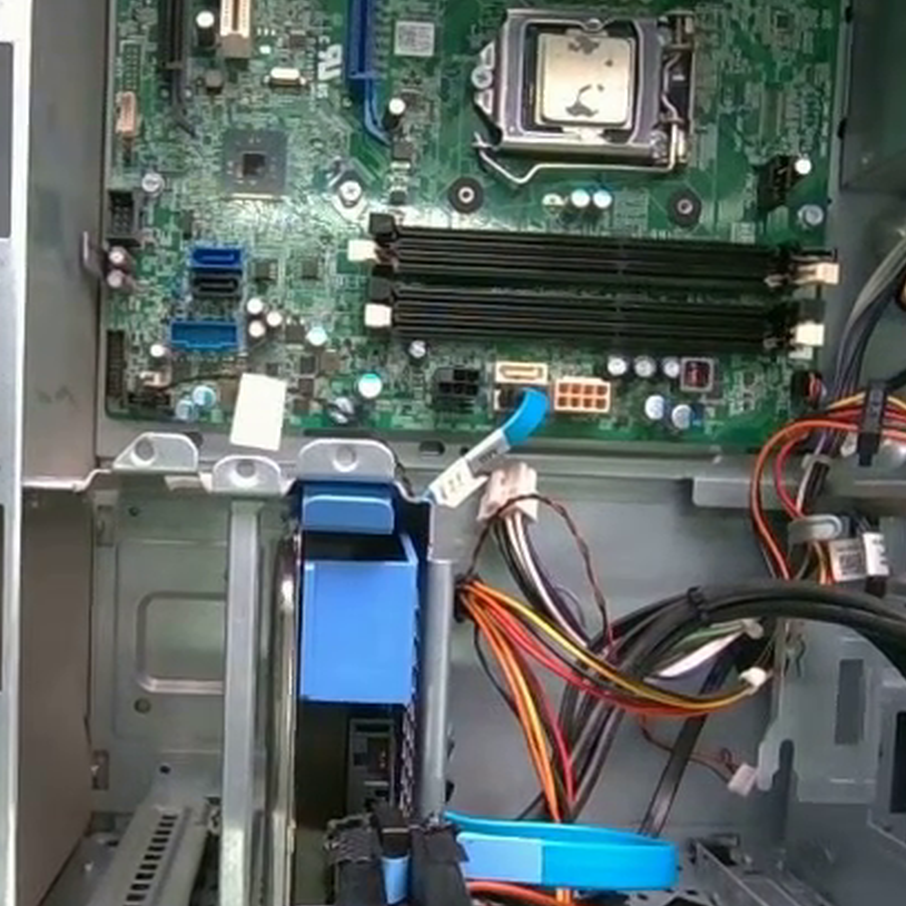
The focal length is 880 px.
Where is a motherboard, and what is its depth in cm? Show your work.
Position in the image: (417, 203)
Opposite edges: (107, 197), (828, 217)
Span in pixels = sqrt((828 - 107)^2 + (217 - 197)^2) = 721 px
Actual span ≈ 24.5 cm
Distance = focal length * actual span / span in pixels = 880 * 24.5 / 721 = 29.9 cm
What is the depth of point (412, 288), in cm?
29.4
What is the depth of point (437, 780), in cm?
17.6
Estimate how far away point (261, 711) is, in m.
0.170
